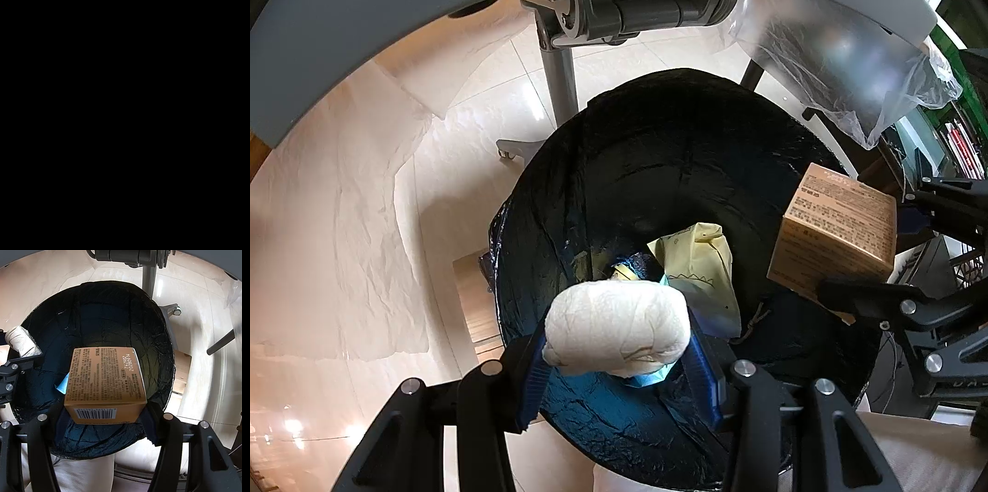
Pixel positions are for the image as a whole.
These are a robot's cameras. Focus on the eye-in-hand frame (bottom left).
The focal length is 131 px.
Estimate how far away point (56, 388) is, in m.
0.25
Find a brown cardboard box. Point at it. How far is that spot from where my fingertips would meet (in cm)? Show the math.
Where the fingertips would meet: pixel (107, 397), depth ≈ 12.9 cm
Brown cardboard box: pixel (105, 379), depth ≈ 9.2 cm
Ahead = object depth - fingertip depth = 9.2 - 12.9 = -3.7 cm
Right of the fingertips ≈ -0.2 cm
Down from the fingertips ≈ -2.4 cm
Total distance = √(ahead² + right² + down²) = √((-3.7)² + (-0.2)² + (-2.4)²) = 4.4 cm
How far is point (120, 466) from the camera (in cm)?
64.1
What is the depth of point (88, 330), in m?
0.26
